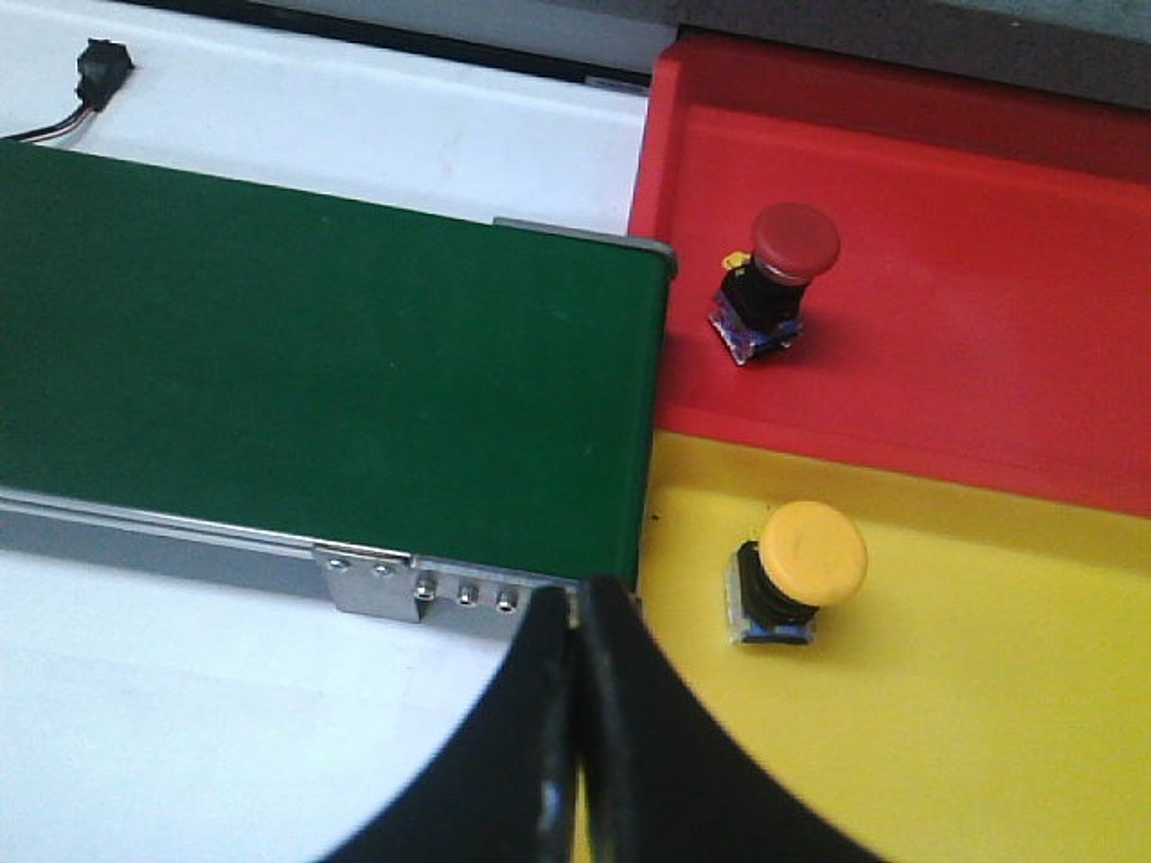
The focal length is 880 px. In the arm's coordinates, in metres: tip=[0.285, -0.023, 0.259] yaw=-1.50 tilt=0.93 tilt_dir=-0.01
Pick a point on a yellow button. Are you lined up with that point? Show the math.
Yellow button: at (808, 552)
Spot straight below the gripper: below the image
Offset right in the image ≈ 0.096 m
Offset up in the image ≈ 0.089 m
Image right, in the arm's axes = (cos(yaw), sin(yaw)) = (cos(-1.50), sin(-1.50)) = (0.071, -0.997)
Image up, in the arm's axes = (-sin(yaw), cos(yaw)) = (0.997, 0.071)
Move = offset right × image right + offset up × image up = 0.096 × (0.071, -0.997) + 0.089 × (0.997, 0.071) = (0.096, -0.089) m
New position = tip + move = (0.285, -0.023) + (0.096, -0.089) = (0.381, -0.112) m
Distance to move = √(0.096² + (-0.089)²) = 0.131 m
Lined up (within 0.02 m)? 0.131 ≥ 0.02, so no
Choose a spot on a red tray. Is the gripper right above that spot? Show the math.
Red tray: at (1008, 360)
Spot straight below the gripper: below the image
Offset right in the image ≈ 0.237 m
Offset up in the image ≈ 0.224 m
Image right, in the arm's axes = (cos(yaw), sin(yaw)) = (cos(-1.50), sin(-1.50)) = (0.071, -0.997)
Image up, in the arm's axes = (-sin(yaw), cos(yaw)) = (0.997, 0.071)
Move = offset right × image right + offset up × image up = 0.237 × (0.071, -0.997) + 0.224 × (0.997, 0.071) = (0.240, -0.220) m
New position = tip + move = (0.285, -0.023) + (0.240, -0.220) = (0.525, -0.243) m
Distance to move = √(0.240² + (-0.220)²) = 0.326 m
Lined up (within 0.02 m)? 0.326 ≥ 0.02, so no
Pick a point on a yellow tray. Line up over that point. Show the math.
Yellow tray: at (1008, 720)
Spot straight below the gripper: below the image
Offset right in the image ≈ 0.193 m
Offset up in the image ≈ 0.051 m
Image right, in the arm's axes = (cos(yaw), sin(yaw)) = (cos(-1.50), sin(-1.50)) = (0.071, -0.997)
Image up, in the arm's axes = (-sin(yaw), cos(yaw)) = (0.997, 0.071)
Move = offset right × image right + offset up × image up = 0.193 × (0.071, -0.997) + 0.051 × (0.997, 0.071) = (0.065, -0.189) m
New position = tip + move = (0.285, -0.023) + (0.065, -0.189) = (0.350, -0.212) m
Distance to move = √(0.065² + (-0.189)²) = 0.200 m
Already lined up (within 0.02 m)? 0.200 ≥ 0.02, so no
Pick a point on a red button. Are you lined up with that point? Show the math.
Red button: at (790, 245)
Spot straight below the gripper: below the image
Offset right in the image ≈ 0.104 m
Offset up in the image ≈ 0.221 m
Image right, in the arm's axes = (cos(yaw), sin(yaw)) = (cos(-1.50), sin(-1.50)) = (0.071, -0.997)
Image up, in the arm's axes = (-sin(yaw), cos(yaw)) = (0.997, 0.071)
Move = offset right × image right + offset up × image up = 0.104 × (0.071, -0.997) + 0.221 × (0.997, 0.071) = (0.228, -0.088) m
New position = tip + move = (0.285, -0.023) + (0.228, -0.088) = (0.513, -0.111) m
Distance to move = √(0.228² + (-0.088)²) = 0.244 m
Lined up (within 0.02 m)? 0.244 ≥ 0.02, so no
